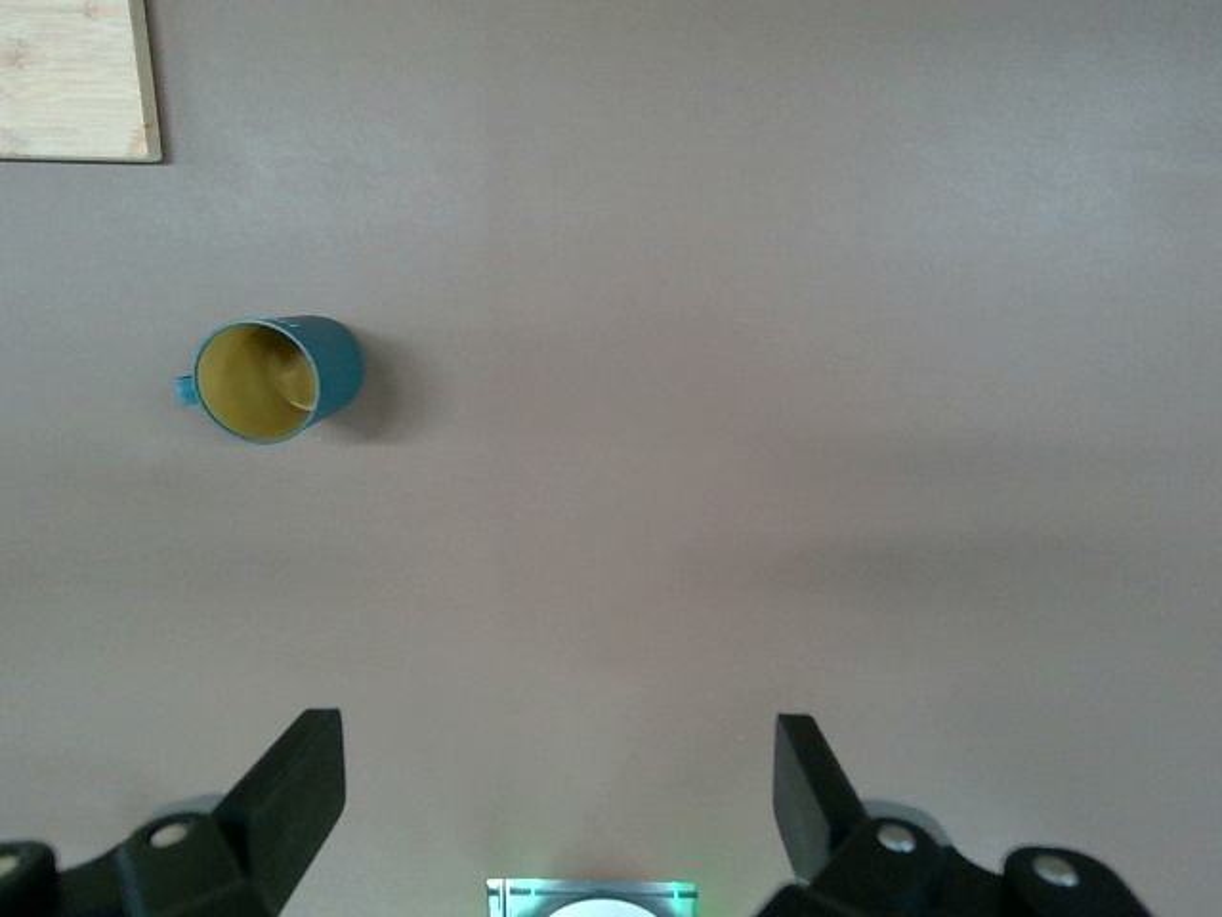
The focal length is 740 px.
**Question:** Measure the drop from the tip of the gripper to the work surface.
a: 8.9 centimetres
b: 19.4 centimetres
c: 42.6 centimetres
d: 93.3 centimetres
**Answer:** c: 42.6 centimetres

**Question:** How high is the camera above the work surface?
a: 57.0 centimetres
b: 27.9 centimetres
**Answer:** a: 57.0 centimetres

